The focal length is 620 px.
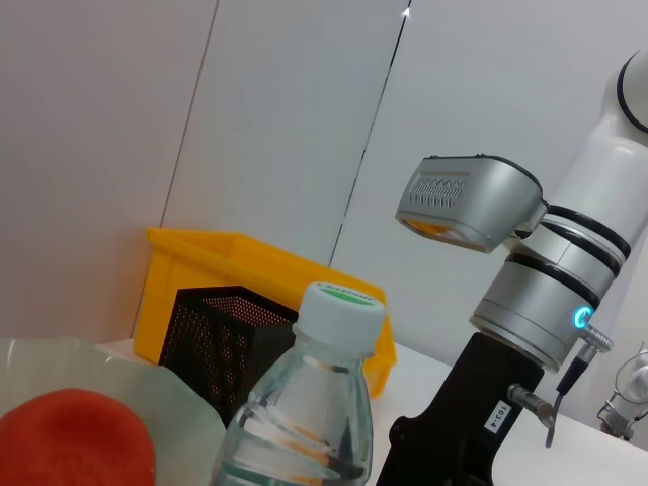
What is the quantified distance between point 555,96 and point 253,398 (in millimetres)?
735

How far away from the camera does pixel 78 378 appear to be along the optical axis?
16.33 inches

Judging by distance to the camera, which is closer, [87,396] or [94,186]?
[87,396]

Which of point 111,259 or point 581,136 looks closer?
point 111,259

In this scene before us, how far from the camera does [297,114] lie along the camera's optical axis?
747mm

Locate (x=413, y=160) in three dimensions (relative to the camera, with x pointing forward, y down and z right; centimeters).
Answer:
(91.0, -12.6, 14.2)

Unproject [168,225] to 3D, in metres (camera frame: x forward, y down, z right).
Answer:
(0.609, -0.020, -0.146)

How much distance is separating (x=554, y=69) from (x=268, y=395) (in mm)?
749

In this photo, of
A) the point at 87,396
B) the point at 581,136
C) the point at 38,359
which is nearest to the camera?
the point at 87,396

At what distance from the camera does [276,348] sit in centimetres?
42.5

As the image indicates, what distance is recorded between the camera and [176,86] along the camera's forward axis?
1.826ft

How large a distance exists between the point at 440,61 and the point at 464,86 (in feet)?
0.168

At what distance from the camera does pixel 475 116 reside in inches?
34.39

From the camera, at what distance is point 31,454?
0.288m

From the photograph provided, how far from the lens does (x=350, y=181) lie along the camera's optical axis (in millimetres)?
940

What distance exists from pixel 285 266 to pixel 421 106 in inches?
15.26

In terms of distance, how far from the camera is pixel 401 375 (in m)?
0.750

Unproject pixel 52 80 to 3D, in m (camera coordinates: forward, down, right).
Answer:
(0.447, -0.119, -0.190)

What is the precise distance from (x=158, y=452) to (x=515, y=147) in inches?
25.78

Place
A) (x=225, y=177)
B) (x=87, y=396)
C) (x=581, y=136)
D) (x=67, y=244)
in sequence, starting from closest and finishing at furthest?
(x=87, y=396) → (x=67, y=244) → (x=225, y=177) → (x=581, y=136)

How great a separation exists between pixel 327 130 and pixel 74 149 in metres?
0.406

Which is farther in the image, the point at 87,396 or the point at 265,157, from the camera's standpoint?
the point at 265,157

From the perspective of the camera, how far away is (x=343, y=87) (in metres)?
0.824
